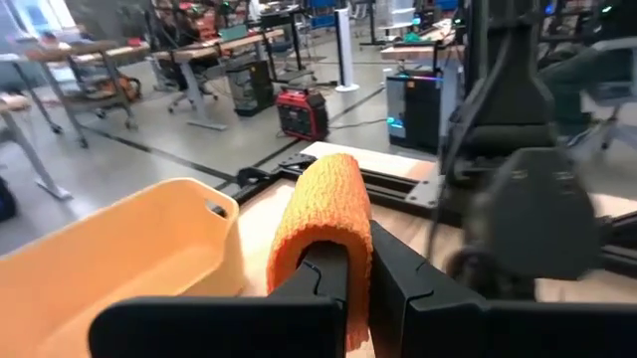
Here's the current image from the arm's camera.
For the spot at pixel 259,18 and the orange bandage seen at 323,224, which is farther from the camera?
The spot at pixel 259,18.

